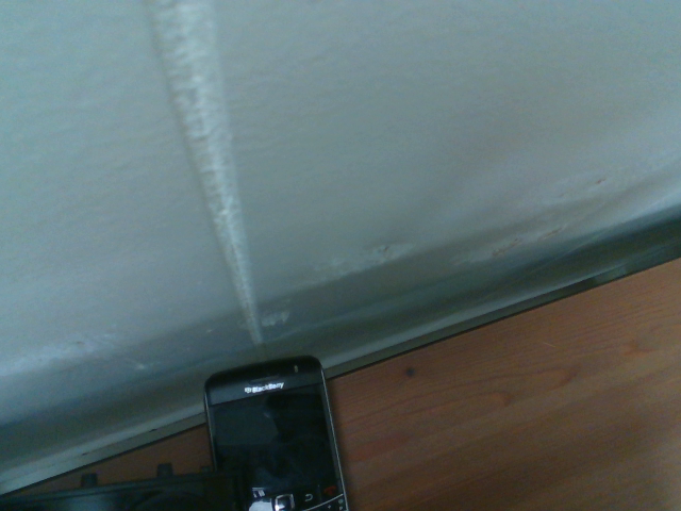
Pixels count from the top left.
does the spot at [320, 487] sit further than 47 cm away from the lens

no

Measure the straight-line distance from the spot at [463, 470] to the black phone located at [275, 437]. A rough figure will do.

about 10 cm

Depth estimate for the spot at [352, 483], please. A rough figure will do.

about 32 cm

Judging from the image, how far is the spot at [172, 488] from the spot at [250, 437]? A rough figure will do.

about 8 cm

